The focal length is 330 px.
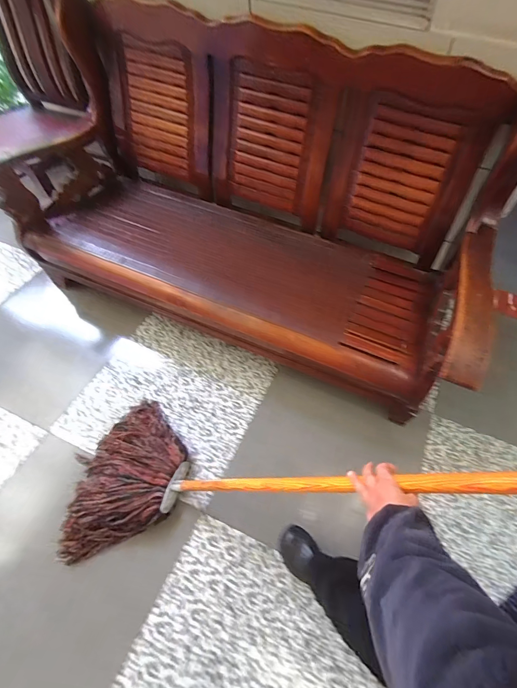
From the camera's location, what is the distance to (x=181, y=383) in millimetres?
1272

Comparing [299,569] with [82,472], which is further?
[82,472]

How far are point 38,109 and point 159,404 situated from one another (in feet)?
4.66

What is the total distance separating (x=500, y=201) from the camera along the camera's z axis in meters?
0.96

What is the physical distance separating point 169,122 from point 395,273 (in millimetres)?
1032

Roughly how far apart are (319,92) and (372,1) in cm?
25.3

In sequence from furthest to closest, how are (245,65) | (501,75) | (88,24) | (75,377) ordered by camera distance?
1. (75,377)
2. (88,24)
3. (245,65)
4. (501,75)

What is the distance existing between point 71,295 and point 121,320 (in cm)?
22.7

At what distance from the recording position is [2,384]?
55.79 inches

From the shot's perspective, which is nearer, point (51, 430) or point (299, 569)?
point (299, 569)

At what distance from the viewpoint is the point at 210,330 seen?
1.21 meters

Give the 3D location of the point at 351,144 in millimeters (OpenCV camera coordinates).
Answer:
(322, -682, 1034)

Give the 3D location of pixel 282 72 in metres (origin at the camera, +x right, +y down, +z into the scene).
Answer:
(0.082, -0.855, 0.968)

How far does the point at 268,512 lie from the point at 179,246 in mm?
961

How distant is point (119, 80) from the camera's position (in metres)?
1.22

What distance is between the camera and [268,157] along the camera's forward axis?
3.788 ft

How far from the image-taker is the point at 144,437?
113.6 cm

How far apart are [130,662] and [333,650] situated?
49.7 cm

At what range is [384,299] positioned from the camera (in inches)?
42.98

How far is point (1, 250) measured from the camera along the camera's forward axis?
5.388ft

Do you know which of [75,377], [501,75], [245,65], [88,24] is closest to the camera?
[501,75]

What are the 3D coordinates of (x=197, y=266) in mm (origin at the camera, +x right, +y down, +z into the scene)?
(-199, -283, 1184)
